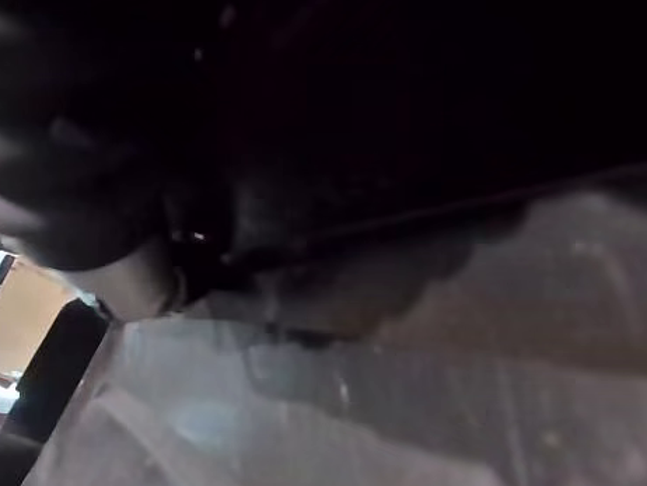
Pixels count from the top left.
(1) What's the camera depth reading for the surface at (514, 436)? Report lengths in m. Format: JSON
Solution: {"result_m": 0.065}
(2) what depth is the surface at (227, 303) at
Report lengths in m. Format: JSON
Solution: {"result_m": 0.115}
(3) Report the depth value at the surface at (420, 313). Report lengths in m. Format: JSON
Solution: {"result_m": 0.080}
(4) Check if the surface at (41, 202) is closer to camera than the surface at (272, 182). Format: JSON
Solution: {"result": true}
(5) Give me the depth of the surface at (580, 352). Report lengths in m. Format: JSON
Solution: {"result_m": 0.063}
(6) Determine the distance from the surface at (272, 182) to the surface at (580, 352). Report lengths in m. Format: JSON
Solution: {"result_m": 0.059}
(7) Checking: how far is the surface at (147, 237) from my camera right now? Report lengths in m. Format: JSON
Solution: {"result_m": 0.080}
